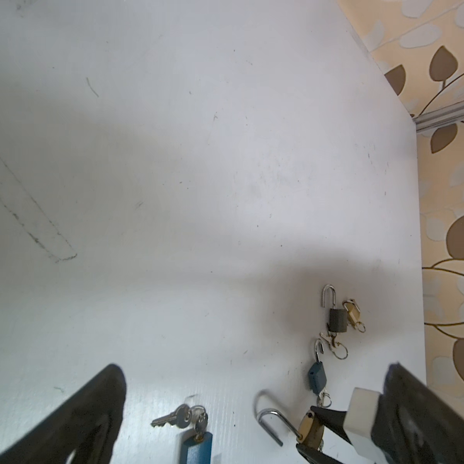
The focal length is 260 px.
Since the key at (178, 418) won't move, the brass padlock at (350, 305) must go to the left in the image to meet it.
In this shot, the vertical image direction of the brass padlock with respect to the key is up.
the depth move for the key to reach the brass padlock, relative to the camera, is farther
